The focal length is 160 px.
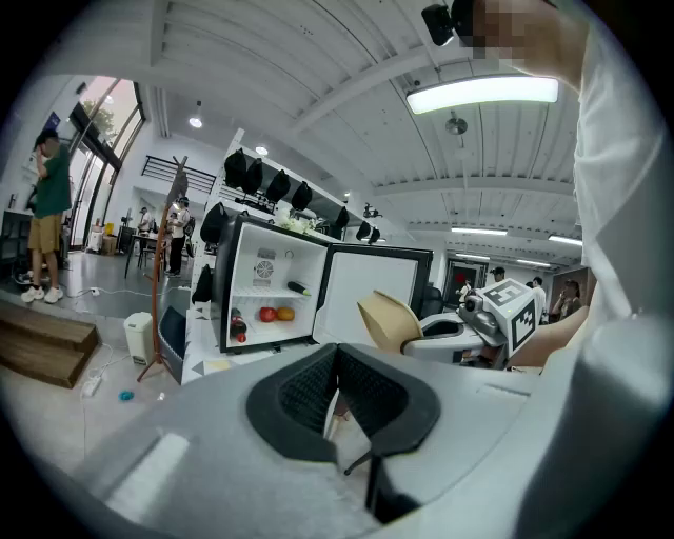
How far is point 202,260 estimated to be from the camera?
840 millimetres

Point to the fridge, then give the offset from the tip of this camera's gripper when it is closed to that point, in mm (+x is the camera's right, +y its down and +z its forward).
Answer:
(268,295), offset (-276, 55, 467)

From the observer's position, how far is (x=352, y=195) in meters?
2.715

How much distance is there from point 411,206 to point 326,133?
8.121ft

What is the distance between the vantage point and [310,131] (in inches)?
70.13

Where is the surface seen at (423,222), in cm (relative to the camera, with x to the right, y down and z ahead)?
(240.9, -125.0, 405.0)

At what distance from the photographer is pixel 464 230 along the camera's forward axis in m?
3.022

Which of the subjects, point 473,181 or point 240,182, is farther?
point 473,181

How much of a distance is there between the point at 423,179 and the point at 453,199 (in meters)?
0.829

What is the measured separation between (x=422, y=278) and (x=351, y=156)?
2541mm

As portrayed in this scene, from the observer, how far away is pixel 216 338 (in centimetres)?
48.2

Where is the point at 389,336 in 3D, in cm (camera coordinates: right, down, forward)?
(6.7, 9.1, 19.4)

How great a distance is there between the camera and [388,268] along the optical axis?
0.521m

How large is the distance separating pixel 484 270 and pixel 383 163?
12.212 feet

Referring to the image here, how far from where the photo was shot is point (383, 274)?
529 mm

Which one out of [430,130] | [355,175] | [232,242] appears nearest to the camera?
[232,242]

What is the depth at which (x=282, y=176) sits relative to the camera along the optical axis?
1.104 m

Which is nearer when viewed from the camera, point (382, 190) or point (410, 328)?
point (410, 328)

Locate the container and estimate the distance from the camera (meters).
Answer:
(390, 322), 0.201 meters
